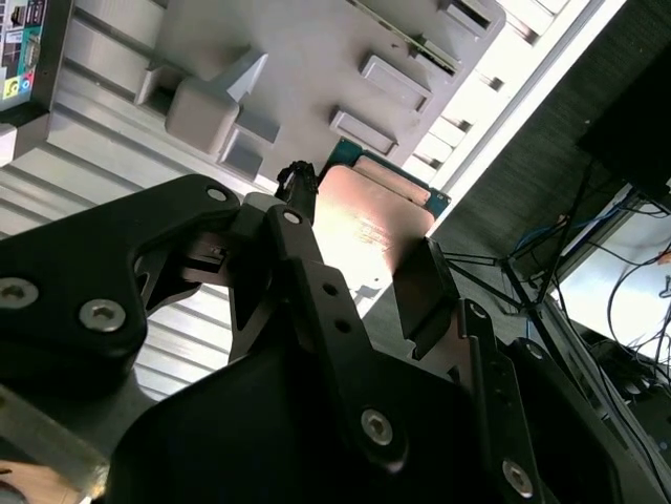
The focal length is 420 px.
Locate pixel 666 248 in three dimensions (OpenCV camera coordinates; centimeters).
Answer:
(101.0, -0.1, 124.9)

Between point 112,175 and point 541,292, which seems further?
point 541,292

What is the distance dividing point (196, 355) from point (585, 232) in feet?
3.45

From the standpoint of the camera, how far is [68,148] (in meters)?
0.36

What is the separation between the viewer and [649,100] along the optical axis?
1.04 m

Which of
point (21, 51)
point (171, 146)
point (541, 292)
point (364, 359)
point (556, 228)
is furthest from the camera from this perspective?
point (556, 228)

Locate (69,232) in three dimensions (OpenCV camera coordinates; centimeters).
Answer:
(-4.8, -0.3, 7.5)

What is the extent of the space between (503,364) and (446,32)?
0.924 ft

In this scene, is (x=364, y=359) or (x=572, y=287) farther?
(x=572, y=287)

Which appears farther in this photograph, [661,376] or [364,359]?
[661,376]

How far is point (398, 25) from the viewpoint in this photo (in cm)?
30.3

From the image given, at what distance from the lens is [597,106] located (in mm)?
1143

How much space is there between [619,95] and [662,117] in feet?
0.53

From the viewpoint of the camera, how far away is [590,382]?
1.05 m

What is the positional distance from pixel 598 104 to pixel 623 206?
30.9 centimetres

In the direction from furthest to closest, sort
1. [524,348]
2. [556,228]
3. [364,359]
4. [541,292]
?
[556,228], [541,292], [524,348], [364,359]

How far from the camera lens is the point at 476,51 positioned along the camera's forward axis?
0.31 meters

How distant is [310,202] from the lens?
13.0cm

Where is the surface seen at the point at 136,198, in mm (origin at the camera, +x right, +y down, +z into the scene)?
(-44, -11, 92)

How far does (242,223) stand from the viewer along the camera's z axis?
110 mm

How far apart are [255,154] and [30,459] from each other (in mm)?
318

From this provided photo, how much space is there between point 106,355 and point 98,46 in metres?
0.34

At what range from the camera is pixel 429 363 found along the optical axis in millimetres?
117
